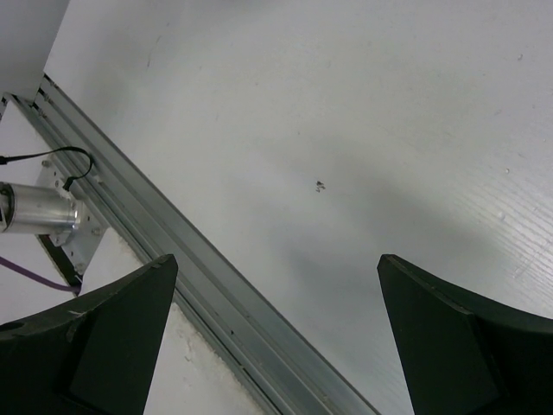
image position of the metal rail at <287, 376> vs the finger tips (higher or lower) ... lower
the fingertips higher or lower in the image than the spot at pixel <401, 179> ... lower
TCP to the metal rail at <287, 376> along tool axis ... 0.3 in
